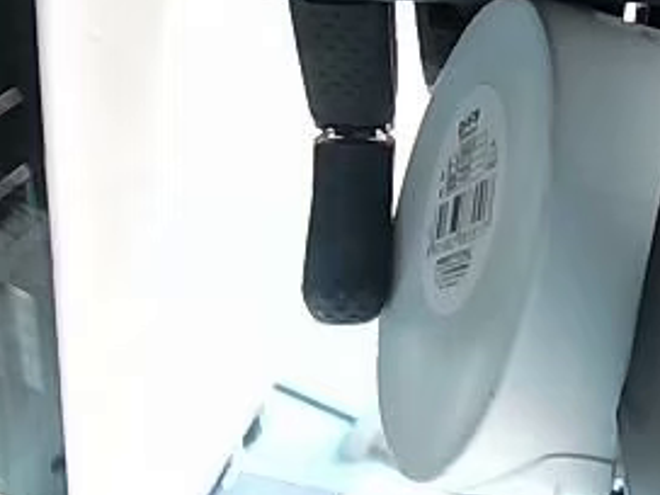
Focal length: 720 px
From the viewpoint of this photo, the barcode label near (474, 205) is 9.5 cm away.
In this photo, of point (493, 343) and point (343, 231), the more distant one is point (343, 231).
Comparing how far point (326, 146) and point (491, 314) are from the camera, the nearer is point (491, 314).
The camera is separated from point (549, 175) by 7.3 cm.
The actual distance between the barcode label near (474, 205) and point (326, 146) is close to 5.1 cm.
